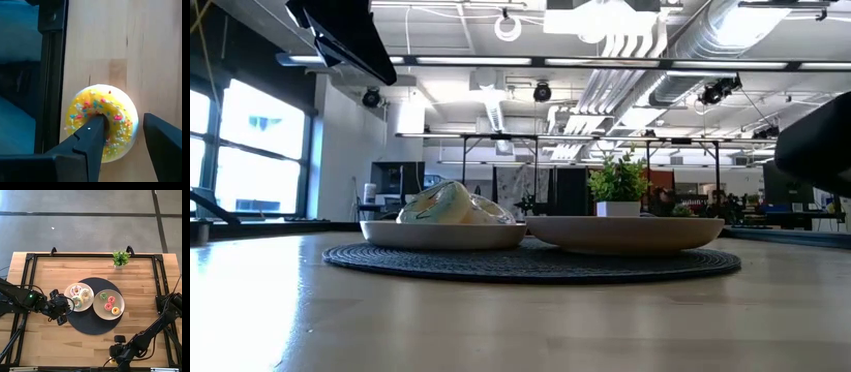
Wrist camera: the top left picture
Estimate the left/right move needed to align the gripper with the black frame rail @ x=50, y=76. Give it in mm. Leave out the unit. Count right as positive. -56
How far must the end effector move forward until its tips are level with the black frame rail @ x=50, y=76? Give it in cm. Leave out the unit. 2.3
